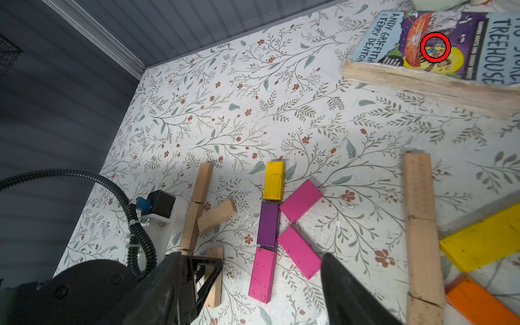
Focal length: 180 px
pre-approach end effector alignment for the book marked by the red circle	right by 9.8 inches and up by 4.1 inches
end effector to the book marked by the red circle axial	8.9 inches
